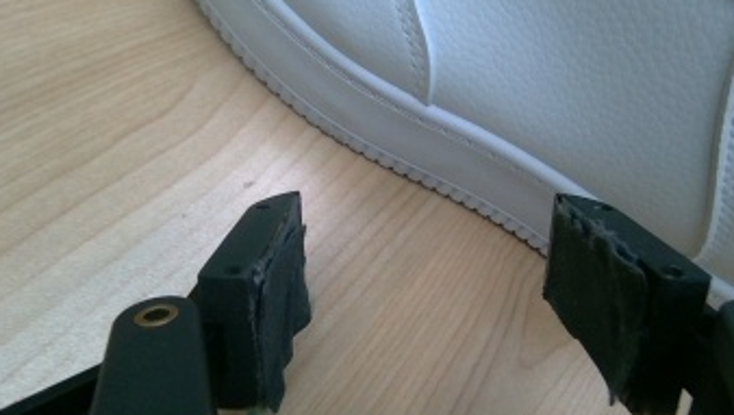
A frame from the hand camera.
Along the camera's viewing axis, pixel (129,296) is 11.5 centimeters out.
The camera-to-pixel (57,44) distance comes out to 13.7 centimeters.
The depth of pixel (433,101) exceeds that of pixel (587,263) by 4.1 centimeters.
